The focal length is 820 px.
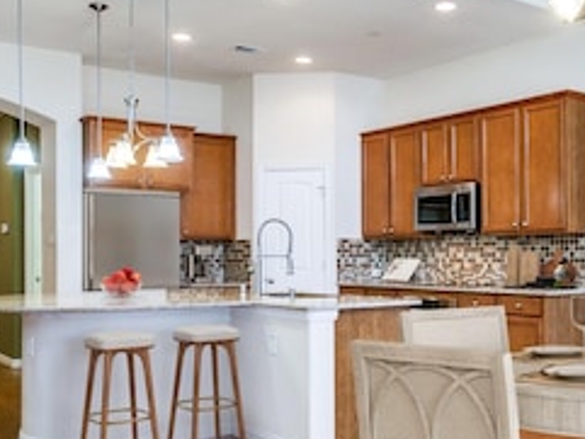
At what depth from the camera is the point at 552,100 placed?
5.91 meters

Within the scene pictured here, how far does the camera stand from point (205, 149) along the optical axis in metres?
8.01

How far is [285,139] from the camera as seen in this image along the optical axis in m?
7.77

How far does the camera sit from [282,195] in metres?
7.71

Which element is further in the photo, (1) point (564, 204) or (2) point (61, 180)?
(2) point (61, 180)

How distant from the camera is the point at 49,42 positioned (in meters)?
6.74

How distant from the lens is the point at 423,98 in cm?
745

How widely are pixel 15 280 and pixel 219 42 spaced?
13.1 ft

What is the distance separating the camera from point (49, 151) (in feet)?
23.3

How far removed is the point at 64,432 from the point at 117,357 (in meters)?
0.51

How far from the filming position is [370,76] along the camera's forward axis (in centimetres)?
779

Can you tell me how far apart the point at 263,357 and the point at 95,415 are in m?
1.01

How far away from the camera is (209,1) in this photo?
5.62 metres

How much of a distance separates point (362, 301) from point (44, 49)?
12.2 ft

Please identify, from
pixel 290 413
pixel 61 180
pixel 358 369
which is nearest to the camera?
pixel 358 369

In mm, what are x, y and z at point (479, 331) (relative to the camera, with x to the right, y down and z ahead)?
(675, 403, 2889)

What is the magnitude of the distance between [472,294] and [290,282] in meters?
2.00

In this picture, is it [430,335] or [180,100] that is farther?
[180,100]

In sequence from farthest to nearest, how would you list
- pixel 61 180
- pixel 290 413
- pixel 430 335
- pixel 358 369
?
pixel 61 180 > pixel 290 413 > pixel 430 335 > pixel 358 369

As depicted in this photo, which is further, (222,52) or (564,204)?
(222,52)

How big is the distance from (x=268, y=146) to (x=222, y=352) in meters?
2.99

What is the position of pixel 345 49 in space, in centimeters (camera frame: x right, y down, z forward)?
(46, -139, 682)

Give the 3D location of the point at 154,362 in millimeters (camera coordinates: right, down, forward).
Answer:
(-821, 868, 5021)
